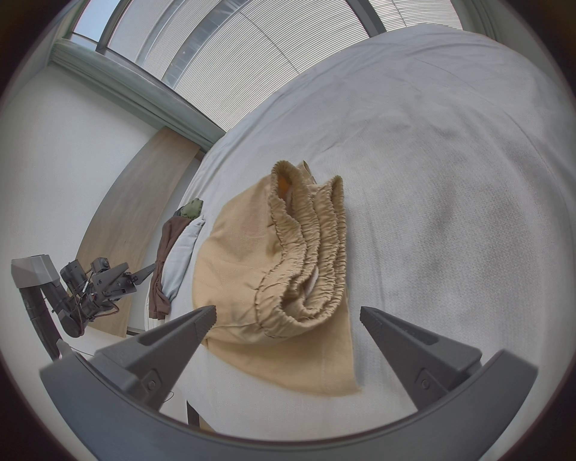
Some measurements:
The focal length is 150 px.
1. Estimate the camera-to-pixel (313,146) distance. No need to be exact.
Approx. 24 cm.
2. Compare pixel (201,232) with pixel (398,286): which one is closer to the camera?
Pixel (398,286).
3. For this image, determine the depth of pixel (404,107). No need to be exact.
Approx. 14 cm.
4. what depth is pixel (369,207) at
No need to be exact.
Approx. 14 cm.
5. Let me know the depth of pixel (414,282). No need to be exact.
Approx. 9 cm.
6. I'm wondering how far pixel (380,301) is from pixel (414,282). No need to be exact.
Approx. 3 cm.
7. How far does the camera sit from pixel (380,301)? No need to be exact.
Approx. 10 cm.
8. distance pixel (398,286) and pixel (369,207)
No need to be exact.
Approx. 8 cm.
